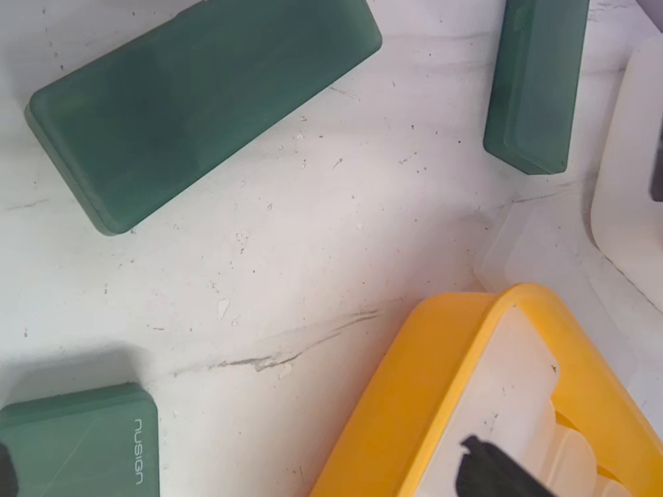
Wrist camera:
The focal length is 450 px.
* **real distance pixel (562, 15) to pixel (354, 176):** 23 cm
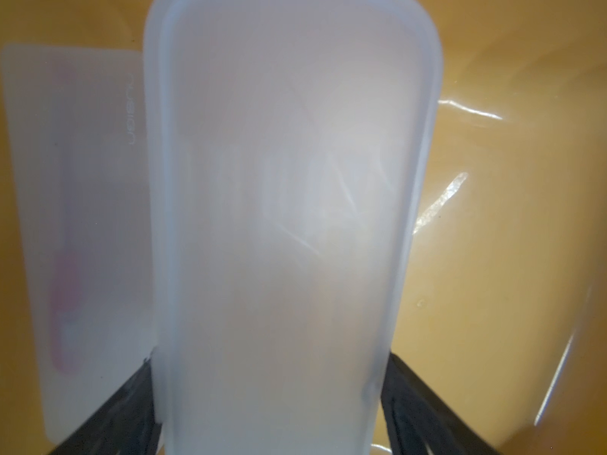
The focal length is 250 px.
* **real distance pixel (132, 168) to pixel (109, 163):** 1 cm
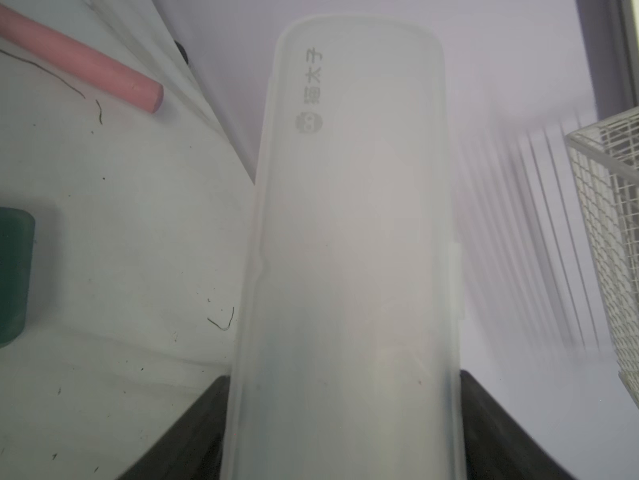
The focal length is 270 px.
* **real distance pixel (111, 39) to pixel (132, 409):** 29 cm
